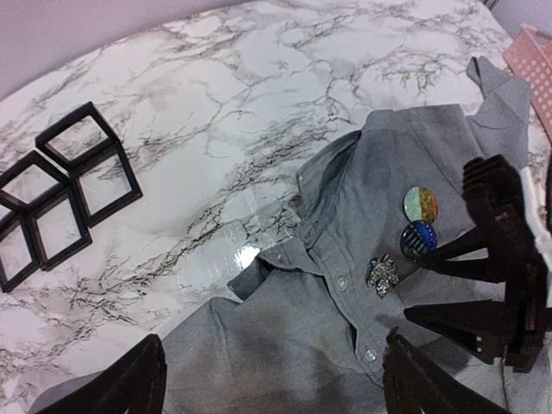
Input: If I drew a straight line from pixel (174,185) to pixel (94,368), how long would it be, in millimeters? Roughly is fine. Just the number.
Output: 205
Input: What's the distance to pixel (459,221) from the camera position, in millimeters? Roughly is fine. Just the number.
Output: 288
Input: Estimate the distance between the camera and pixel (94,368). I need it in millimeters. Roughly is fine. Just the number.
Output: 220
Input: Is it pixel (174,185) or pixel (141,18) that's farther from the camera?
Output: pixel (141,18)
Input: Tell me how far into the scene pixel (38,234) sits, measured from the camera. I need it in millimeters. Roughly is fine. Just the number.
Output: 247
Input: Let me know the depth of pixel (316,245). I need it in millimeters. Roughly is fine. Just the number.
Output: 244
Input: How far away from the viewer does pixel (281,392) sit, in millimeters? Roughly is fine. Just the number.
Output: 216
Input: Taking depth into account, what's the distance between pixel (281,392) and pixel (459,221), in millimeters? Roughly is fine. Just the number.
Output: 257
